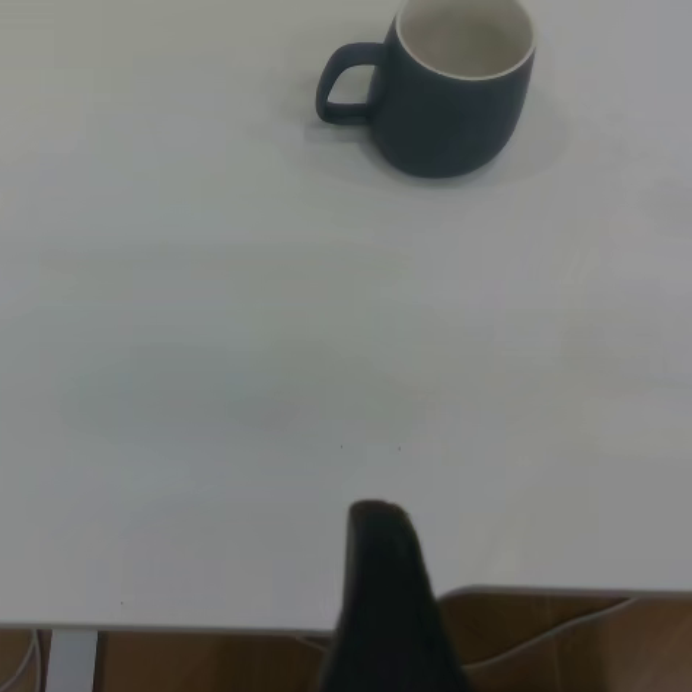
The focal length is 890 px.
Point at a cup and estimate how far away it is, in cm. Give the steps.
Location: (453, 61)
Opposite edges: (318, 88), (526, 88)
Size in the image = 526 - 318 = 208 px
True size ~ 12.5 cm
Distance from the camera = focal length * true size / size in the image = 890 * 12.5 / 208 = 53.5 cm
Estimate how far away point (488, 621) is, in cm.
128.5
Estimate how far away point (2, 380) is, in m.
0.511
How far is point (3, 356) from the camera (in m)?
0.518
